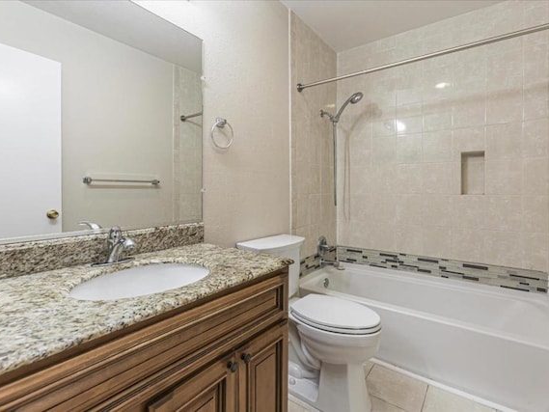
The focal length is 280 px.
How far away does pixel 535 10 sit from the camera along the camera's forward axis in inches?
71.5

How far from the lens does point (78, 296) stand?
31.2 inches

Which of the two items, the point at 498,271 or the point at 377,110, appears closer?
the point at 498,271

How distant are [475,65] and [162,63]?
6.84ft

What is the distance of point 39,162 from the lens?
0.88 m

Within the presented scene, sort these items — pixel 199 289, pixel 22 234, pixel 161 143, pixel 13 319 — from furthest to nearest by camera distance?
pixel 161 143 > pixel 22 234 > pixel 199 289 > pixel 13 319

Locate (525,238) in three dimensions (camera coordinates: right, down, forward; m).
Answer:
(1.64, 0.21, 1.87)

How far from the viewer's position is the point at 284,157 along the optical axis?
1976mm

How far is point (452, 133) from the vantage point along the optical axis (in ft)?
6.82

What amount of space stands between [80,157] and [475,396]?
2.14 meters

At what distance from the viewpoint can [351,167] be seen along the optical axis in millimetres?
2556

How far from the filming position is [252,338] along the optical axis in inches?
34.8

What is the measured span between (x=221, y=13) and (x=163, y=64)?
0.51 meters

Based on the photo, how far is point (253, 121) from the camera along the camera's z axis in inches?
67.5

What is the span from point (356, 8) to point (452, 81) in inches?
34.7

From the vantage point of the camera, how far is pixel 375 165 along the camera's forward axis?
2.43 m

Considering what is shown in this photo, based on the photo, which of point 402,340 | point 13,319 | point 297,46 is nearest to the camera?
point 13,319

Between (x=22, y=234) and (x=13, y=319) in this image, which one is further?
(x=22, y=234)

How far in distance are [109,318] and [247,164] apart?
123cm

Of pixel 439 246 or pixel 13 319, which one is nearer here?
pixel 13 319

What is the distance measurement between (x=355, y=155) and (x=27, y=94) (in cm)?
224

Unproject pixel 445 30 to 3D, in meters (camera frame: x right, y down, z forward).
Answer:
(1.28, -1.31, 2.12)

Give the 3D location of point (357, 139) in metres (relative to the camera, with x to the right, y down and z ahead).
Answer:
(0.74, -0.59, 2.52)
